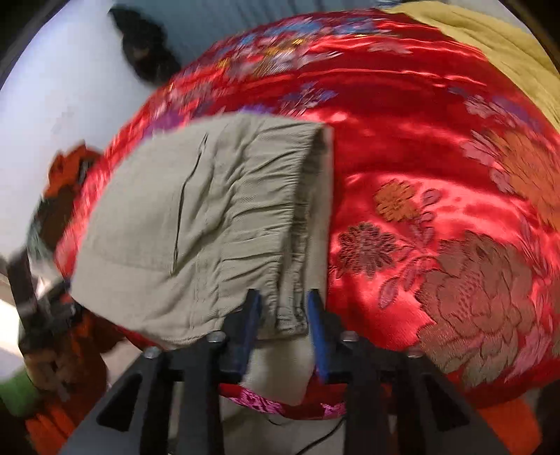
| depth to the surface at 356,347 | 0.071 m |
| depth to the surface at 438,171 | 0.130 m |
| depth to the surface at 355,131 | 0.175 m |
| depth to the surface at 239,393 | 0.131 m |
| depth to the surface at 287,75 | 0.285 m |
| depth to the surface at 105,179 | 0.407 m |
